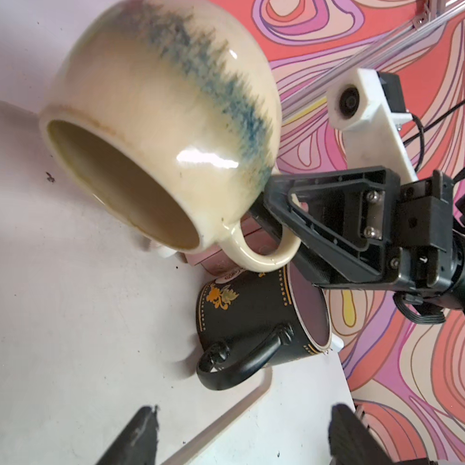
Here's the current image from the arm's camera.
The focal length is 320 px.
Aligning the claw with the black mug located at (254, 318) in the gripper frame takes 1.3 centimetres to the right and 10.8 centimetres down.
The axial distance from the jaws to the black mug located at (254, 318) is 17.9 centimetres.
